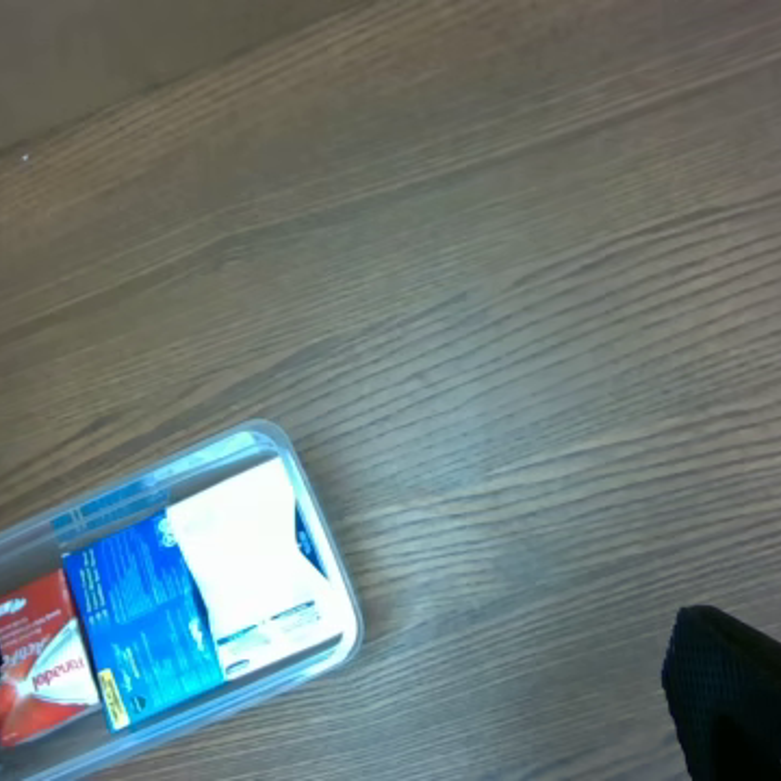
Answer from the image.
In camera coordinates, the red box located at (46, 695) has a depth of 43.4 centimeters.
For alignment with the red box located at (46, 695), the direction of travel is left.
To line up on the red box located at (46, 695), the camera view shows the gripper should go down.
